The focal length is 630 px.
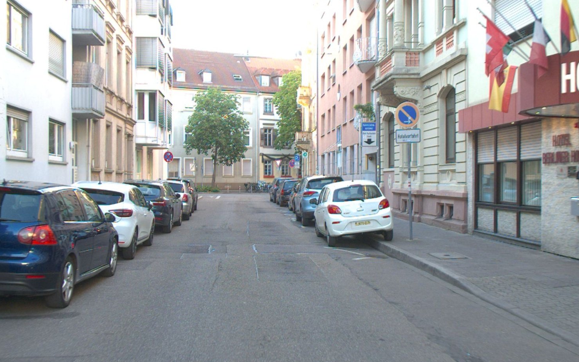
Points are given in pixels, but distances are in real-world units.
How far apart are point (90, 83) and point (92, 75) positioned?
31 centimetres

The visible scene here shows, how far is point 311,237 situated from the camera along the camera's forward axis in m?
17.5

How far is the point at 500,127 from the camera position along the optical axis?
14901 mm

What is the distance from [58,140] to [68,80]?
2176 millimetres

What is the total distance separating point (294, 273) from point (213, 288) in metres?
2.04

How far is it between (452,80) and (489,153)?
319cm

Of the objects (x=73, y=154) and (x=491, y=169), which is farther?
(x=73, y=154)

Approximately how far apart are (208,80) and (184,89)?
14.0 feet

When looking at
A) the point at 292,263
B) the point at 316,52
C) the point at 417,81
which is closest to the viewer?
the point at 292,263

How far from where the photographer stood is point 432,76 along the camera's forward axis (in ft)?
65.2

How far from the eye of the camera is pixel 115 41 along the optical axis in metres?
29.6

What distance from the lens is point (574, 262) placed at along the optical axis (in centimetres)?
1102

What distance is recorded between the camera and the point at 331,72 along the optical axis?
41.2 m

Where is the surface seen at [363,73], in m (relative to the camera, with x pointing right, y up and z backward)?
(3.49, 4.84, -30.10)

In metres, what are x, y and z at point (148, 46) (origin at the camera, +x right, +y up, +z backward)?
(-8.01, 7.25, -35.82)

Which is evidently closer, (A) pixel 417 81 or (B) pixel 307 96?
(A) pixel 417 81

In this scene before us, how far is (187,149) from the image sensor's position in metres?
71.5

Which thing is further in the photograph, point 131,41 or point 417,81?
point 131,41

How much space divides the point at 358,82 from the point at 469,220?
53.5 ft

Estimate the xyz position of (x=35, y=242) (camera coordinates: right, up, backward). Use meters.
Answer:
(-2.88, -0.67, -7.11)

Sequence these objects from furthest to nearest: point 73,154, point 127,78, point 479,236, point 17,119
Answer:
1. point 127,78
2. point 73,154
3. point 17,119
4. point 479,236

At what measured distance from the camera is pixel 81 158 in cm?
2435

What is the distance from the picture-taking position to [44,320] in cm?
719
